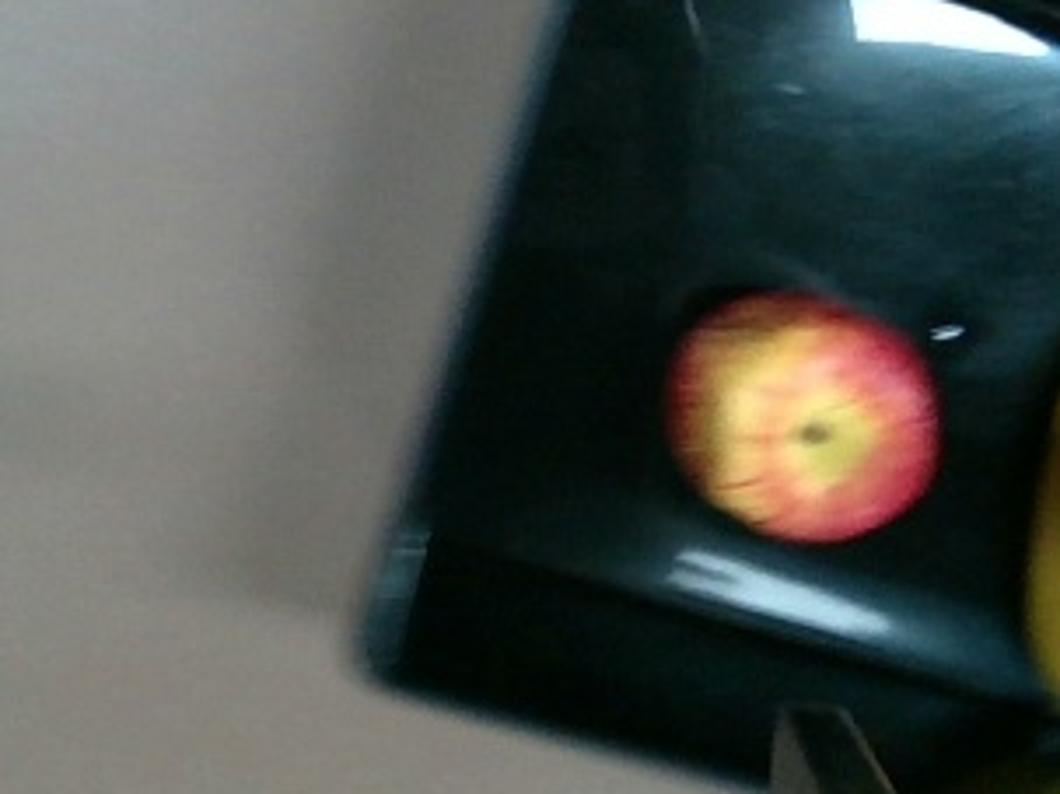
Input: if the fingers only open to 6.3 in, is the red-and-yellow apple narrow enough for them?
Output: yes
Input: which way must the red-and-yellow apple travel sideways to end up centred in the photo?
Output: left
